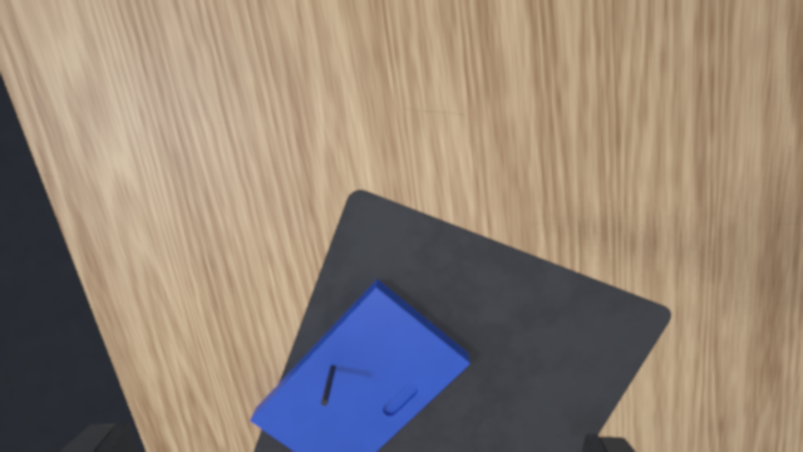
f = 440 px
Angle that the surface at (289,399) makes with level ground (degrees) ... 0
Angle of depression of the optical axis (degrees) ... 74
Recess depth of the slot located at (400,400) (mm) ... 4
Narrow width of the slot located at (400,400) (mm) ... 10
